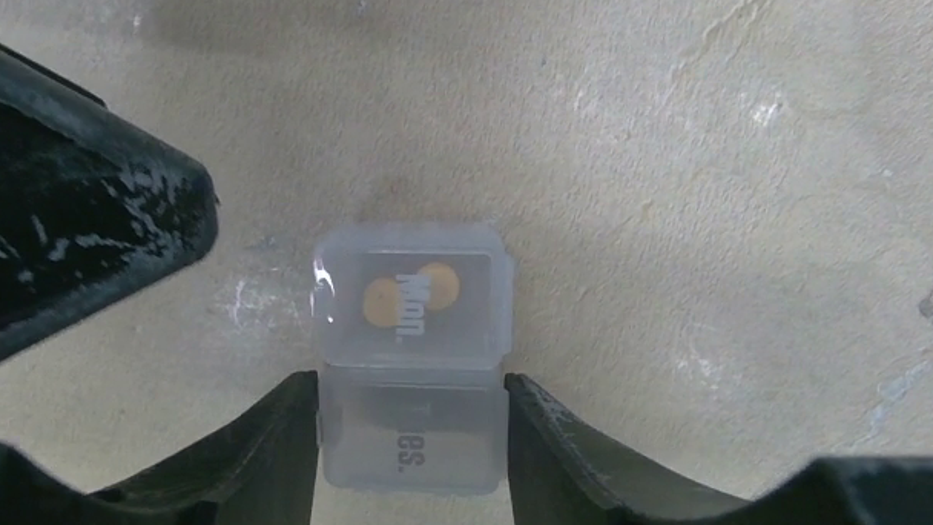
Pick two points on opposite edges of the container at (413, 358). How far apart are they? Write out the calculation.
Physical span ≈ 3.7 cm
Opposite edges: (321, 356), (502, 360)
Span in pixels = √((502 - 321)² + (360 - 356)²) = 181 px
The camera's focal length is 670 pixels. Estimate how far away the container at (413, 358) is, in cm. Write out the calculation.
Depth = focal length × physical span / span in pixels = 670 × 3.7 / 181 = 13.7 cm
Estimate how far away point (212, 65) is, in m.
0.152
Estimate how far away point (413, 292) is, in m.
0.135
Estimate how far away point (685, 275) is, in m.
0.153
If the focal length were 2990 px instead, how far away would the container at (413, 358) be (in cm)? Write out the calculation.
Depth = focal length × physical span / span in pixels = 2990 × 3.7 / 181 = 61.1 cm
